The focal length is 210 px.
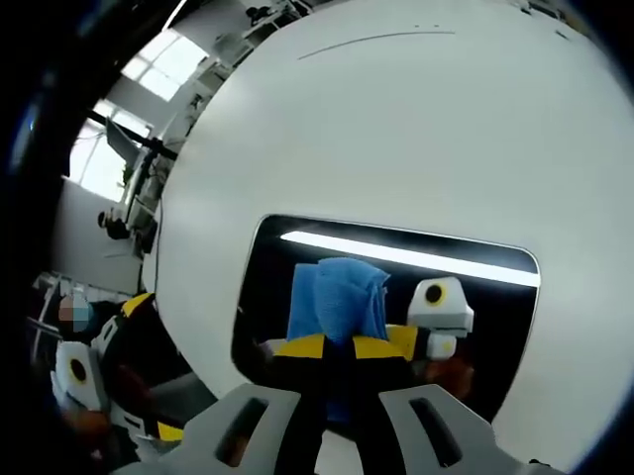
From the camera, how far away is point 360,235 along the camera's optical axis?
143 mm

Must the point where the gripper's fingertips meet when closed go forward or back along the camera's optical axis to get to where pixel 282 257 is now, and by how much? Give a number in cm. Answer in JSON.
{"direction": "forward", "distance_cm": 4.4}

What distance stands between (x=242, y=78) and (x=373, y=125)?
0.54 metres

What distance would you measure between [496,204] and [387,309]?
0.10 metres

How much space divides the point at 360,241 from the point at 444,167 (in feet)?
0.28

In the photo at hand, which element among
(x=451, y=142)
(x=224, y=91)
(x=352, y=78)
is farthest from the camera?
(x=224, y=91)

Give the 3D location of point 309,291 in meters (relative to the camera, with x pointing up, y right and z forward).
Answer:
(-0.030, -0.011, 0.120)

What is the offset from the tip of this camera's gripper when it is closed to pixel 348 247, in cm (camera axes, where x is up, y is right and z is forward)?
(5.1, 0.2, 1.8)

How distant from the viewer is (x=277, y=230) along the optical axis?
181mm

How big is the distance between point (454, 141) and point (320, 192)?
0.12m

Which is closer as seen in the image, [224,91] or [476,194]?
[476,194]

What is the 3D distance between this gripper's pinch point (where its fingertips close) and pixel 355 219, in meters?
0.08

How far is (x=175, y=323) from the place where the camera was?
0.858 ft

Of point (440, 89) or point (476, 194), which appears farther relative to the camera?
point (440, 89)

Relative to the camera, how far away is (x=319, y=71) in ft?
0.79

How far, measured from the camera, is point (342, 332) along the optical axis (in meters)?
0.10

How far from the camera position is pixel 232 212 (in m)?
0.23

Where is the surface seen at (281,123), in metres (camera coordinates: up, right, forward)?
(0.155, -0.062, 0.238)

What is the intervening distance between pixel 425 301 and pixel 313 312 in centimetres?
6.6

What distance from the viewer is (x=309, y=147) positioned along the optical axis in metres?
0.20

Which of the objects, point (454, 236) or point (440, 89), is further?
point (440, 89)

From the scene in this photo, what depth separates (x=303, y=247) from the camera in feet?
0.54

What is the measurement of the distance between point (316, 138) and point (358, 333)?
0.608 ft

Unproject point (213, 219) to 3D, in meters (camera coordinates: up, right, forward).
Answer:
(0.030, -0.159, 0.254)

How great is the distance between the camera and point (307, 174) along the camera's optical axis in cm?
18.9

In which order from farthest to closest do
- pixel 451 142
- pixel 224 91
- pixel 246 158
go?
1. pixel 224 91
2. pixel 246 158
3. pixel 451 142

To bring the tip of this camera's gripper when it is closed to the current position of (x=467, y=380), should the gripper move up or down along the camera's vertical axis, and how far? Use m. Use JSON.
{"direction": "down", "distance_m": 0.030}
